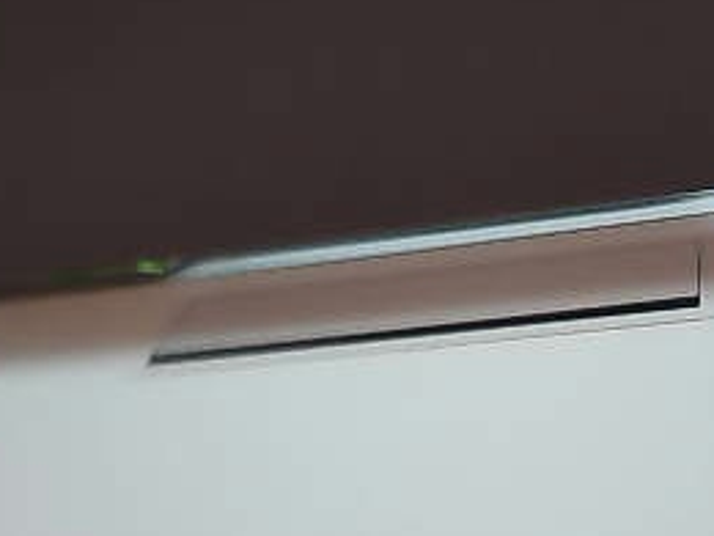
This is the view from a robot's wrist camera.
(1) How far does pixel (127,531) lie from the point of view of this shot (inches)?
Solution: ~26.1 inches.
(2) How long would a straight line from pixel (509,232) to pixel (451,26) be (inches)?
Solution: ~6.3 inches.
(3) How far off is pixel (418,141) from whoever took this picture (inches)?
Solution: ~33.3 inches.
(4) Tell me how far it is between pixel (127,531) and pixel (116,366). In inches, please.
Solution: ~8.1 inches.
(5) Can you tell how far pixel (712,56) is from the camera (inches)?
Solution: ~30.2 inches.
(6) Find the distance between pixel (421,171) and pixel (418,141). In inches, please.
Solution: ~0.9 inches.
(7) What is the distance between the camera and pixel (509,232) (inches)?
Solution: ~34.6 inches.
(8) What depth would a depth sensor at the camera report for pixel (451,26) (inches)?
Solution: ~31.5 inches.
